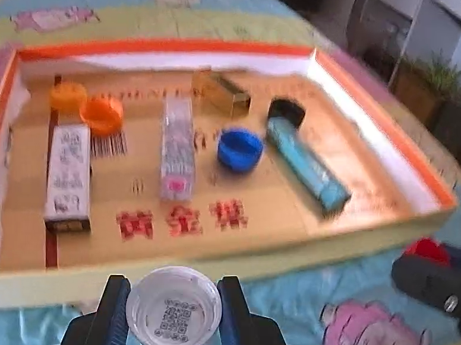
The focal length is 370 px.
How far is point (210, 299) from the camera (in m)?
0.114
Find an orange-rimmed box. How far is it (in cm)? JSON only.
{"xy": [257, 225], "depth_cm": 21.3}
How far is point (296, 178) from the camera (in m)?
0.244
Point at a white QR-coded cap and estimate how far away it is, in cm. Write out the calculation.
Pixel: (174, 305)
Edges: (133, 285), (211, 335)
Size in the image = sqrt((211 - 133)^2 + (335 - 285)^2) = 93 px
True size ≈ 3.0 cm
Distance = focal length * true size / size in the image = 370 * 3.0 / 93 = 11.9 cm
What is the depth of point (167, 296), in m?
0.115
